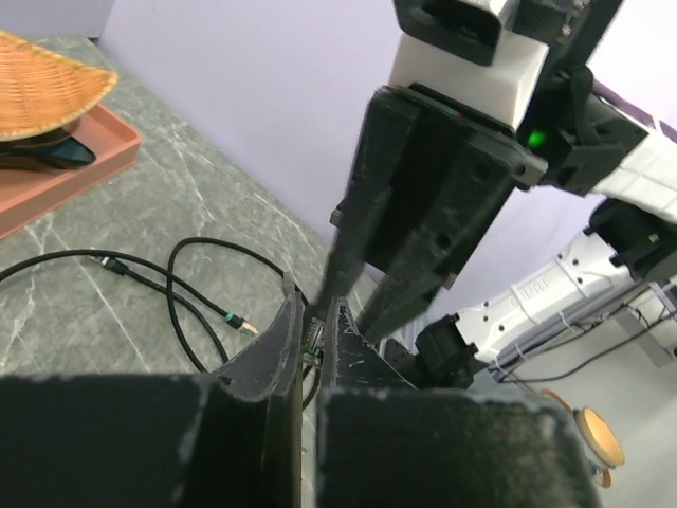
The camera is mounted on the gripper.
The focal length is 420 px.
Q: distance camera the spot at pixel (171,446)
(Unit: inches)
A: Close to 1.2 inches.
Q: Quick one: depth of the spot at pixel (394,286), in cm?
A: Roughly 18.0 centimeters from the viewpoint.
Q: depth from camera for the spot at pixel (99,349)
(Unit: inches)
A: 14.6 inches, roughly.
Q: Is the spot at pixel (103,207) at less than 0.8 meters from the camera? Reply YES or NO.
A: YES.
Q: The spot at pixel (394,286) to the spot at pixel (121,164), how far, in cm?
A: Best guess: 48.7 centimeters.
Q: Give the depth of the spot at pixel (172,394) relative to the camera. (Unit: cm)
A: The camera is 3.4 centimeters from the spot at pixel (172,394).
